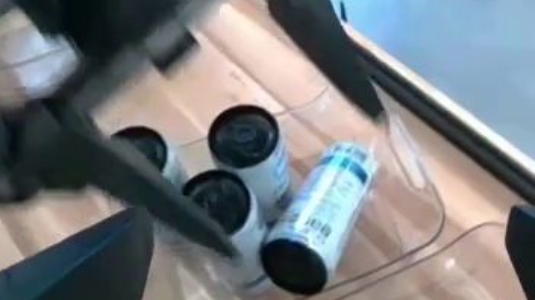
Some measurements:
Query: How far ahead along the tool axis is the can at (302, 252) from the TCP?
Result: 21.4 cm
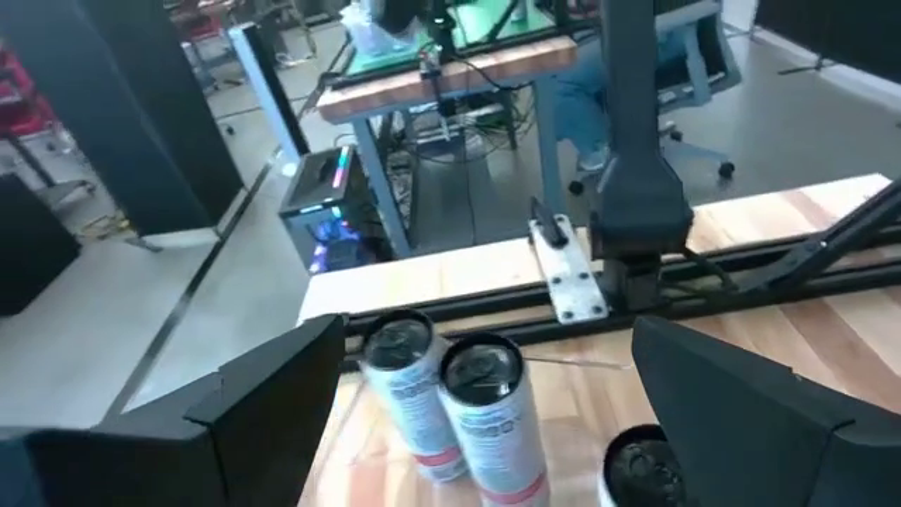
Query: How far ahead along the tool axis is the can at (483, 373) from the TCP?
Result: 13.6 cm
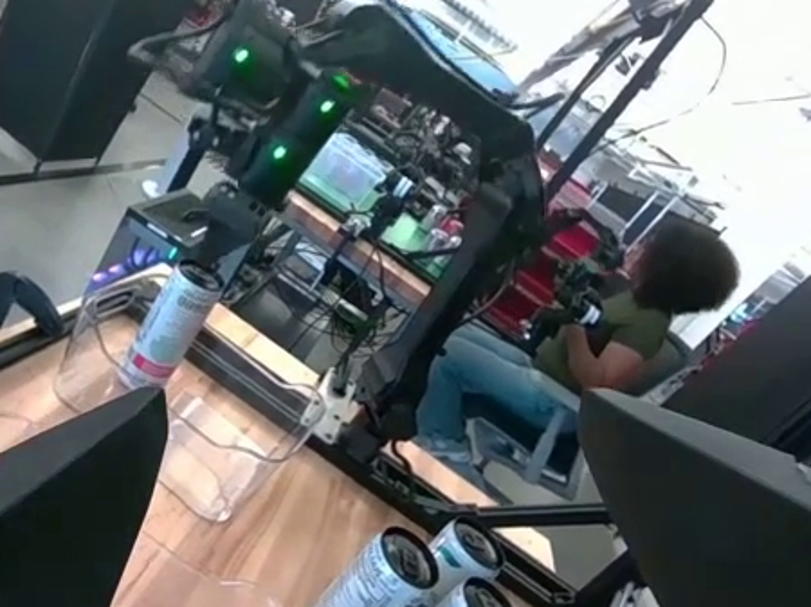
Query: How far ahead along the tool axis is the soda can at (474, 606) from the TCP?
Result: 24.3 cm
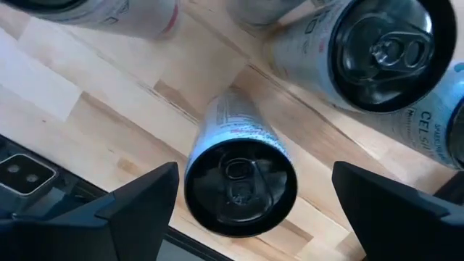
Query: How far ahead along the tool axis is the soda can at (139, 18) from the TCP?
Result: 5.0 cm
